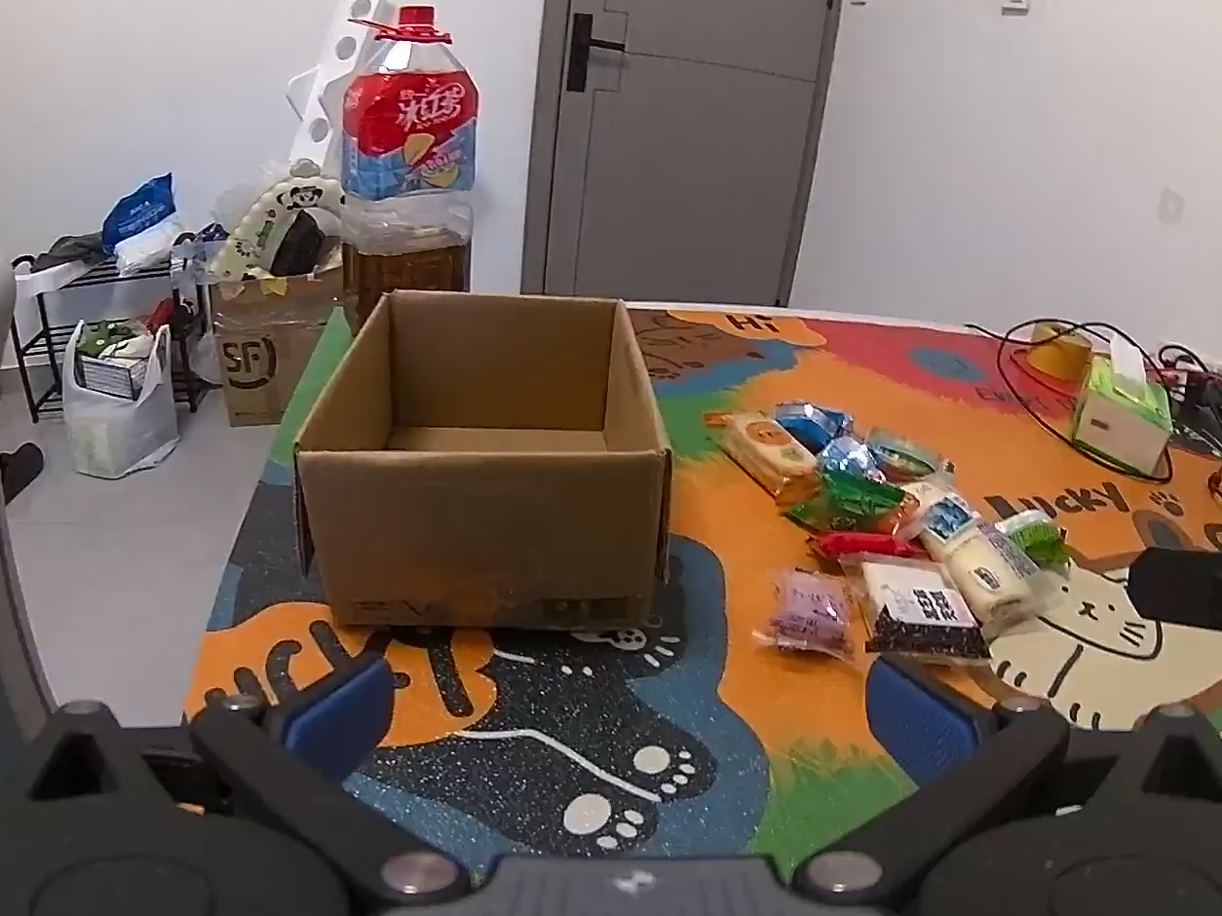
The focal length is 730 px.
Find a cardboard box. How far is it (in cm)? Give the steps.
Position in the image: (484, 455)
Endpoints: (295, 456), (670, 463)
Apparent size = √((670 − 295)² + (463 − 456)²) = 375 px
Real size ≈ 15.0 cm
Distance from the camera = focal length × real size / apparent size = 730 × 15.0 / 375 = 29.2 cm
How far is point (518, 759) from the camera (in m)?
0.28
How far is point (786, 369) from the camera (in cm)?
65.0
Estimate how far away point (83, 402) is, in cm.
144.7
